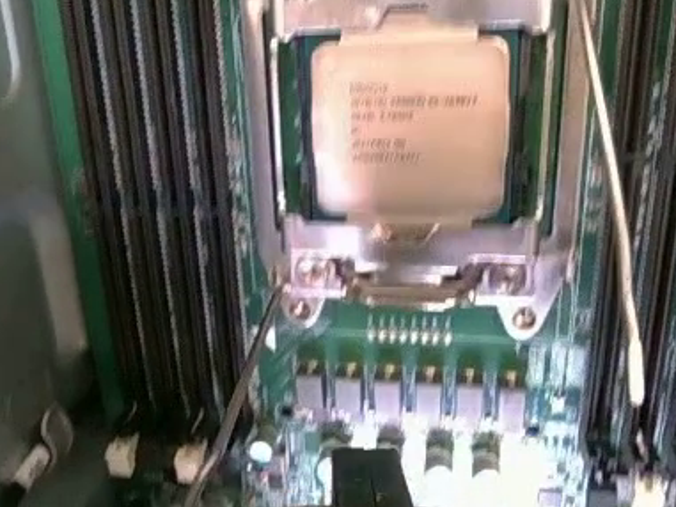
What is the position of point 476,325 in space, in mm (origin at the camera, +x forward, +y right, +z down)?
(178, 35, 18)

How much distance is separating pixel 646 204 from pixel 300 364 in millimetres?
95

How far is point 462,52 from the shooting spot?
149mm

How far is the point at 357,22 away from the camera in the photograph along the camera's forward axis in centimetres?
15.1

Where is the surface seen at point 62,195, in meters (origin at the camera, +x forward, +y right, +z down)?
(0.185, -0.074, -0.016)

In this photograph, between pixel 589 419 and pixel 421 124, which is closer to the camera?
pixel 421 124

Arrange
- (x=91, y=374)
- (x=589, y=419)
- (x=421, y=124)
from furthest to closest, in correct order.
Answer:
(x=91, y=374)
(x=589, y=419)
(x=421, y=124)

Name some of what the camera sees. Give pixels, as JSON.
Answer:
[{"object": "wire lever", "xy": [620, 229]}]

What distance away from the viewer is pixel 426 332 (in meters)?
0.18

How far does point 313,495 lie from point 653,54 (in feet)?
0.48

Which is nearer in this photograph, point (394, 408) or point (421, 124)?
point (421, 124)

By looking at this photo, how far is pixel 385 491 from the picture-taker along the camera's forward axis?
0.12 m

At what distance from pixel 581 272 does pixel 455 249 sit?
0.101ft

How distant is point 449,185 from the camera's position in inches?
6.28

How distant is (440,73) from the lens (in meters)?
0.15

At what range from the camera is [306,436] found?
0.650ft

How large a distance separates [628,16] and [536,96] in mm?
23

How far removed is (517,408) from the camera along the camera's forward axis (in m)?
0.18
